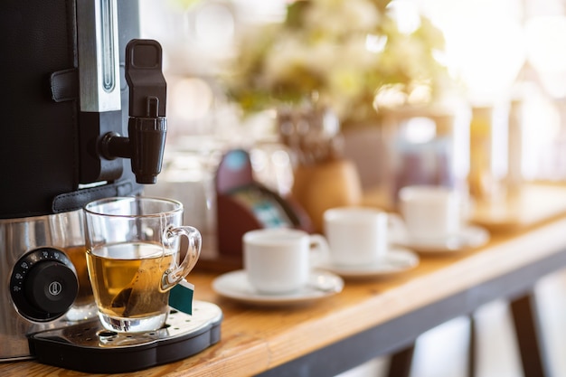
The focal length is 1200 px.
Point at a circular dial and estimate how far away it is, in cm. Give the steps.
Position in the image: (43, 284)
Endpoints: (35, 320), (51, 248)
Apparent size = sqrt((51 - 35)^2 + (320 - 248)^2) = 74 px
Real size: about 6.2 cm
Depth = focal length * real size / apparent size = 1200 * 6.2 / 74 = 100.5 cm
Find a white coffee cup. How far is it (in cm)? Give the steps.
Position in the image: (280, 259)
Endpoints: (244, 266), (327, 248)
Apparent size = sqrt((327 - 244)^2 + (266 - 248)^2) = 85 px
Real size: about 8.5 cm
Depth = focal length * real size / apparent size = 1200 * 8.5 / 85 = 120.0 cm
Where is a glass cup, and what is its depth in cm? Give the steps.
Position in the image: (137, 259)
Endpoints: (130, 331), (143, 197)
Apparent size = sqrt((143 - 130)^2 + (331 - 197)^2) = 135 px
Real size: about 11.3 cm
Depth = focal length * real size / apparent size = 1200 * 11.3 / 135 = 100.4 cm
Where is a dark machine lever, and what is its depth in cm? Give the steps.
Position in the image: (142, 113)
Endpoints: (138, 182), (147, 41)
Apparent size = sqrt((147 - 138)^2 + (182 - 41)^2) = 141 px
Real size: about 11.7 cm
Depth = focal length * real size / apparent size = 1200 * 11.7 / 141 = 99.6 cm
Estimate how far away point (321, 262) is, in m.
1.331
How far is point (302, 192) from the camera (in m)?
1.543
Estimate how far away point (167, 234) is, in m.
0.999
